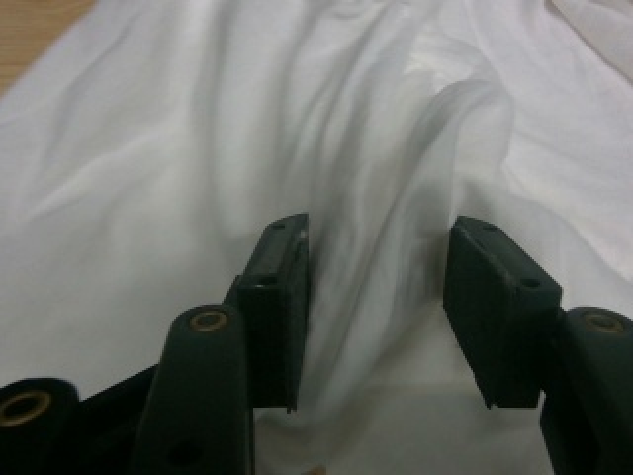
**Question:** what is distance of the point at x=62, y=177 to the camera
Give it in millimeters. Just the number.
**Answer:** 133

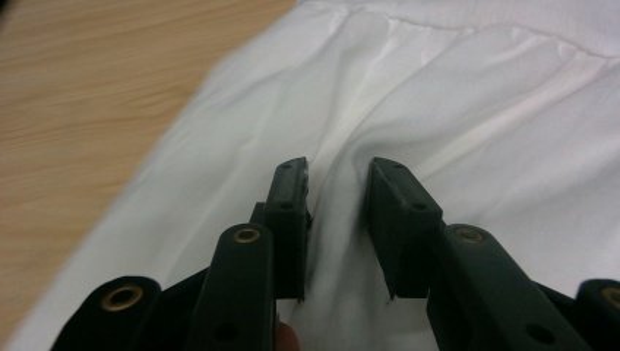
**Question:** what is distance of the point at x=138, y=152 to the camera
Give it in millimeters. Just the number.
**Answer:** 143

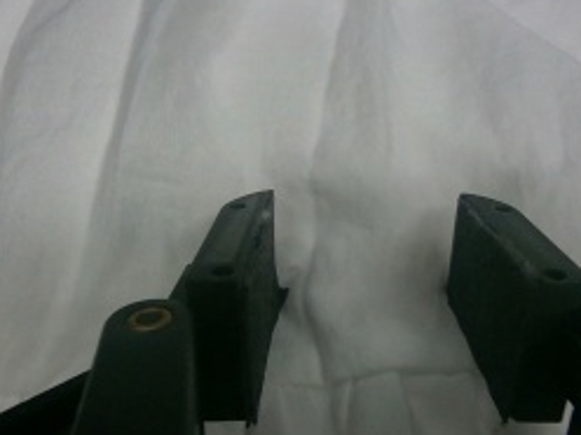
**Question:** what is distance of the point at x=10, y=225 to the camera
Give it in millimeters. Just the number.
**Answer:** 128

